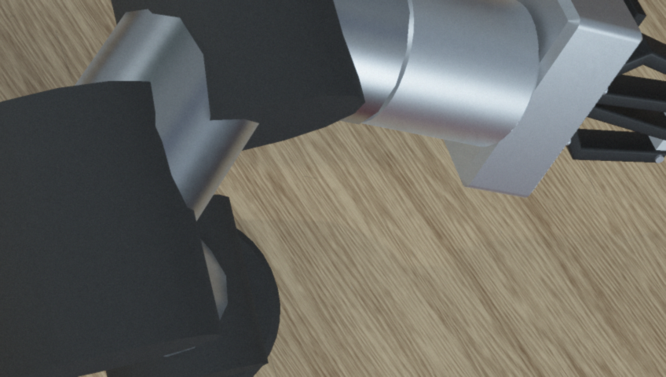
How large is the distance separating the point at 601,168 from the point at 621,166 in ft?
0.05

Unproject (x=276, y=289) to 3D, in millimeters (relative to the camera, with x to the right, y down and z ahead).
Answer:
(-38, 67, 1151)

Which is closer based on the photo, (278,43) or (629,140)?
(278,43)

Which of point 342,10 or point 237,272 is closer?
point 342,10

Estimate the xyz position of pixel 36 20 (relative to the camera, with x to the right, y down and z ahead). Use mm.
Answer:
(-205, -116, 1208)

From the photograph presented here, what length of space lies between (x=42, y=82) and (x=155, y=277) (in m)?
0.55

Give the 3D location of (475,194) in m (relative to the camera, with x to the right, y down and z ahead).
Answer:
(0.097, 0.004, 1.192)

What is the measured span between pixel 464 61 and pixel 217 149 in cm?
13.0

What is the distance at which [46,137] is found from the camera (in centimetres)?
67.3

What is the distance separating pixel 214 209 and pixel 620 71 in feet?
0.99

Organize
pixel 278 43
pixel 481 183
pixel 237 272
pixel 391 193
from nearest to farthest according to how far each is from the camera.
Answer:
pixel 278 43 → pixel 481 183 → pixel 237 272 → pixel 391 193

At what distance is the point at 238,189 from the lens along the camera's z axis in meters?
1.19

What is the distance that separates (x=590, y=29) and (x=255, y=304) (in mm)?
420

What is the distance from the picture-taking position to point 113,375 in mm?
1035

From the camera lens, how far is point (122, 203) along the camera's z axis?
67.6 cm

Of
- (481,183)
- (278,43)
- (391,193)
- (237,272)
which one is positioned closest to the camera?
(278,43)

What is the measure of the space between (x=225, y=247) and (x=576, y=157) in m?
0.26

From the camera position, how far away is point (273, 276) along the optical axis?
1152 millimetres

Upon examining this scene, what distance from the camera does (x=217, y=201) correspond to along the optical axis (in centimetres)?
105.0

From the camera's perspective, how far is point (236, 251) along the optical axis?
105.7 centimetres

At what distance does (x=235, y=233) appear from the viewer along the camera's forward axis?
3.491ft

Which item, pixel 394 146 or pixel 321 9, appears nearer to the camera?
pixel 321 9

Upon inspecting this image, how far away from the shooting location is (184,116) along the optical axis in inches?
27.76
